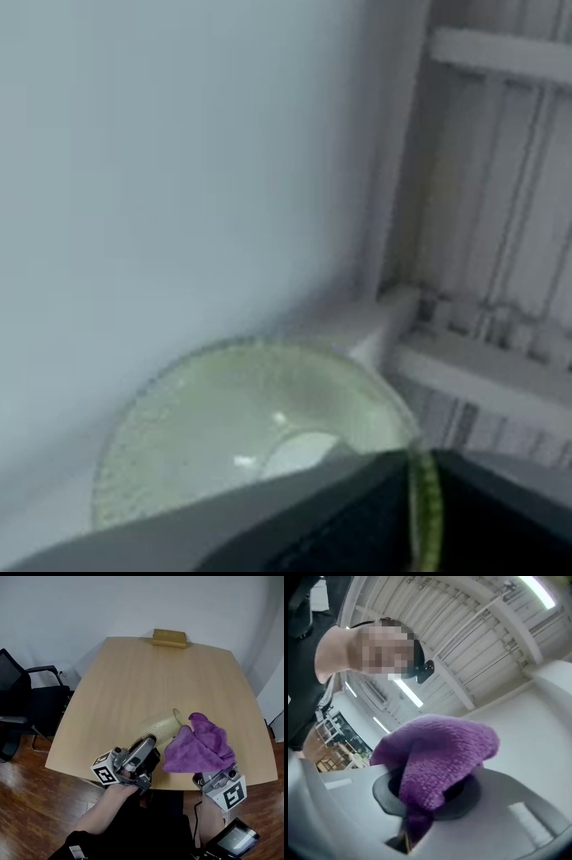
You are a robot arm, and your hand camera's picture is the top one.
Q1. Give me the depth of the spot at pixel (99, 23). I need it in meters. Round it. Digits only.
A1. 0.8

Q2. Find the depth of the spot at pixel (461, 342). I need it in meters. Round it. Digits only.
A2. 2.0

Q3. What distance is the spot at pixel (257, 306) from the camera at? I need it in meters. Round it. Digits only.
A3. 1.5

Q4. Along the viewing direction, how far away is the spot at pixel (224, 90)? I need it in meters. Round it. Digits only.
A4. 1.1

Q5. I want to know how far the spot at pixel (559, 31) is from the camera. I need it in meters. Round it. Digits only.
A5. 1.3

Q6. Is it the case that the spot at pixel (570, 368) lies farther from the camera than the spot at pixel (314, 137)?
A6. Yes.

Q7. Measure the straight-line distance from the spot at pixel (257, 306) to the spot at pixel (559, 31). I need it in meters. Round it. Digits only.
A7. 1.7

